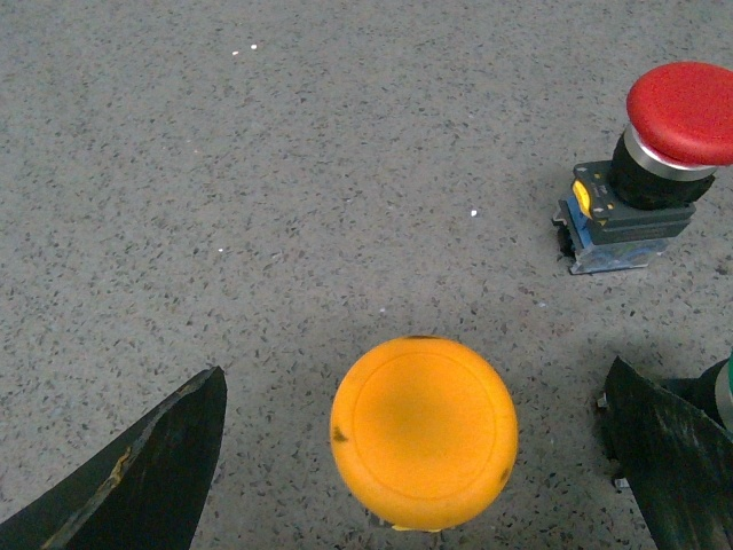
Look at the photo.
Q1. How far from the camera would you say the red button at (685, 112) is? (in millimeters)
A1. 129 millimeters

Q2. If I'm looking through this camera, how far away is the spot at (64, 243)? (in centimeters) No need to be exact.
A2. 20 centimeters

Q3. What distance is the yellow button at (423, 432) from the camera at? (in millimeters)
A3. 88 millimeters

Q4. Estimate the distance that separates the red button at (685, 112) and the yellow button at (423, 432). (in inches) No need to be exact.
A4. 5 inches

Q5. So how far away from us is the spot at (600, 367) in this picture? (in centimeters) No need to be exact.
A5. 17 centimeters

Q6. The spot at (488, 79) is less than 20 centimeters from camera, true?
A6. No

